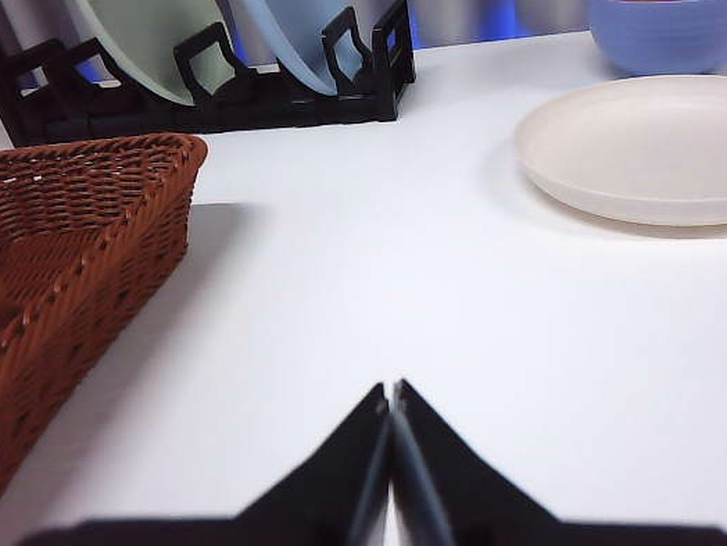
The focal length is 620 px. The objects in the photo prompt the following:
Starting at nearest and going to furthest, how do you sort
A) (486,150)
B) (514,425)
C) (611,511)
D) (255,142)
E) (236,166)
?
(611,511) → (514,425) → (486,150) → (236,166) → (255,142)

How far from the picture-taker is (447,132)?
0.529m

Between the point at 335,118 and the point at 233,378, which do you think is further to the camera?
the point at 335,118

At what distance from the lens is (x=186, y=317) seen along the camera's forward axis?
36.0 cm

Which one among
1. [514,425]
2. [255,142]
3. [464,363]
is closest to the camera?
[514,425]

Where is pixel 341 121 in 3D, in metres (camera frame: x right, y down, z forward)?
(-0.020, -0.141, 0.586)

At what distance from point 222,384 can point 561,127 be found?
308mm

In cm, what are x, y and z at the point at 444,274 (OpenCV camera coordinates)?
(4.6, 0.1, 35.2)

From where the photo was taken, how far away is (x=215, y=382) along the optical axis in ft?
1.011

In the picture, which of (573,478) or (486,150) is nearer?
(573,478)

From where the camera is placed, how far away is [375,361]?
0.984ft

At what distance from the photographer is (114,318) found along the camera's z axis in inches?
13.28

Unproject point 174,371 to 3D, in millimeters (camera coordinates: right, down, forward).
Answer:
(-95, 50, 320)

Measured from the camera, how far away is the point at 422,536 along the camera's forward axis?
0.091 metres

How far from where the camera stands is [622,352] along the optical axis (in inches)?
10.86

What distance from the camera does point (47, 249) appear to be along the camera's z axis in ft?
1.418

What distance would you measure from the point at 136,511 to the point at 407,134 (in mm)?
381

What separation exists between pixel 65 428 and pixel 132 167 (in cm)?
18.8

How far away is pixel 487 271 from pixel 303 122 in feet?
1.026

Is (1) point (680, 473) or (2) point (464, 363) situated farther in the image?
(2) point (464, 363)

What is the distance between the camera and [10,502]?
266 millimetres

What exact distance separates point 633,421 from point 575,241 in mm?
138

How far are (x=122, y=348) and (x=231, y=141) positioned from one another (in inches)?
11.84
